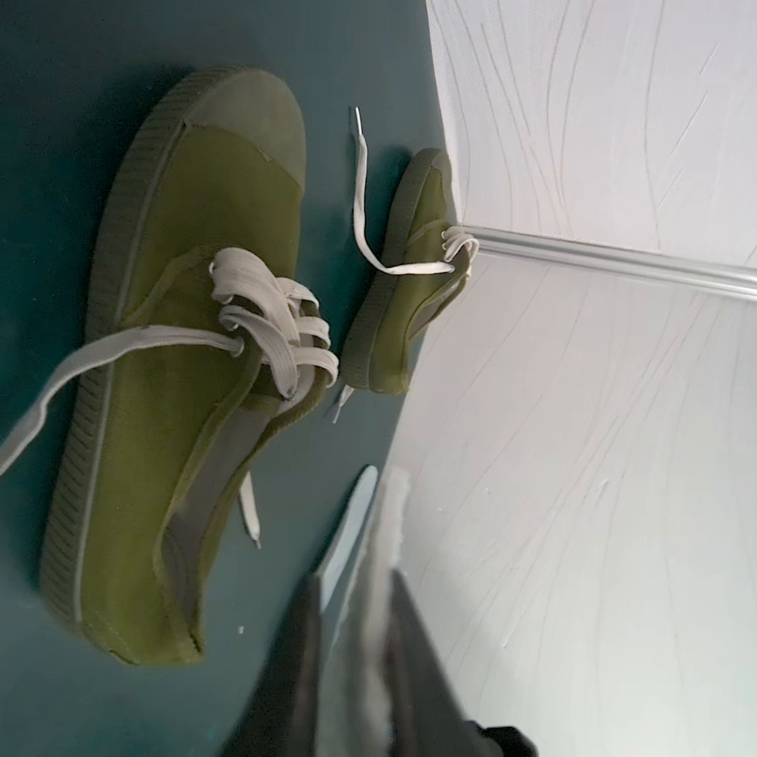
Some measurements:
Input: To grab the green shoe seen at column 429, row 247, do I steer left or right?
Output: Right
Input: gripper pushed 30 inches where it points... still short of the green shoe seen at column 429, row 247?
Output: No
